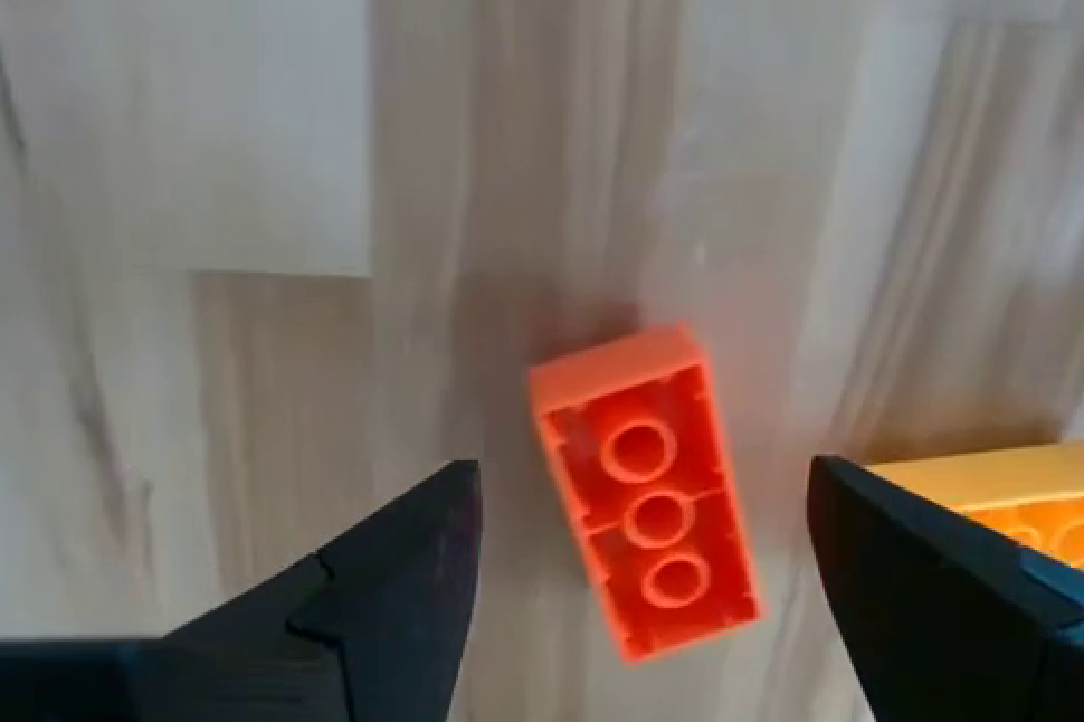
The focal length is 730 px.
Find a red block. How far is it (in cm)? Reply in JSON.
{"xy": [626, 419], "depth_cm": 13.3}
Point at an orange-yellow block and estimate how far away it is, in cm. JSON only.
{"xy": [1065, 495], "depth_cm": 15.8}
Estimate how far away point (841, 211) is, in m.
0.15
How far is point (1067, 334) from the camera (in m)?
0.17
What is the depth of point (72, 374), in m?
0.14
